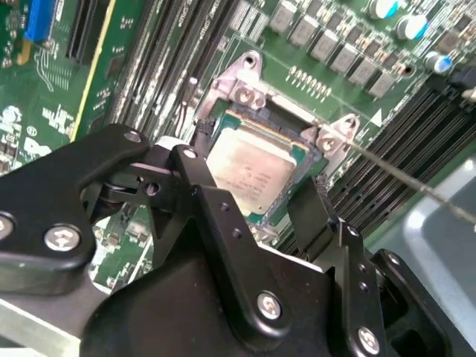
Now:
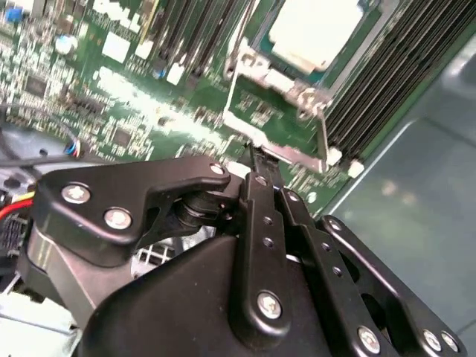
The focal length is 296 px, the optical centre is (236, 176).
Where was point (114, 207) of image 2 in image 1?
on the gripper
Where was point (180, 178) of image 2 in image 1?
moved
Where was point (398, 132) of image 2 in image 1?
hidden
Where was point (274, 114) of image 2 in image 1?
hidden
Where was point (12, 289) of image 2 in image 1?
out of view
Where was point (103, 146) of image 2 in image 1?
hidden
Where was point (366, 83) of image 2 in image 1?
hidden
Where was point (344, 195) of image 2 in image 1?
hidden
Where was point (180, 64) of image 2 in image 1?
hidden
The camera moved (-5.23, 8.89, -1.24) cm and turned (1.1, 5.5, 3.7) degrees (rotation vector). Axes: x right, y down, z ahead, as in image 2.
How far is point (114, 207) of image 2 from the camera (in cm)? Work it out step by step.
Match in image 1: it moves with the camera, so can't triangulate
Depth by eye ≈ 7.4 cm
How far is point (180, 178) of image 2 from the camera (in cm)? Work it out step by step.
Match in image 1: it moved, so can't triangulate
Depth by eye ≈ 10.0 cm
